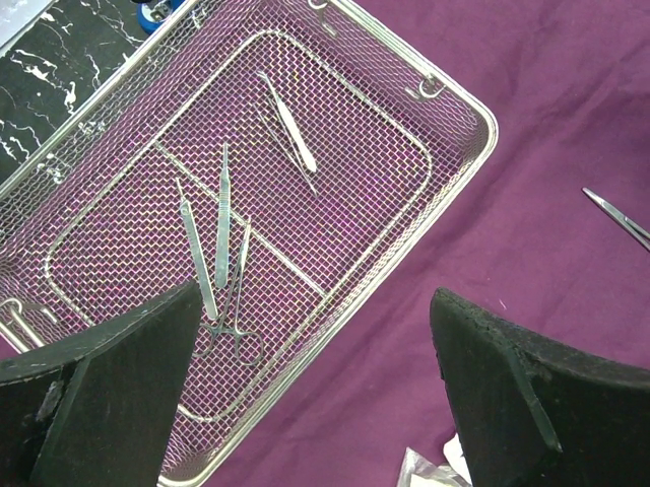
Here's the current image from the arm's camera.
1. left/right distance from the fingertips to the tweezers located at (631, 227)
Right 27.6 centimetres
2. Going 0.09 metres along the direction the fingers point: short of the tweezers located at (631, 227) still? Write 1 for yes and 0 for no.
1
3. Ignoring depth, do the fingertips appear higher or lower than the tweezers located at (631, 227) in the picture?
Lower
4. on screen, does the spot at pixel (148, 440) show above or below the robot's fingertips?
Below
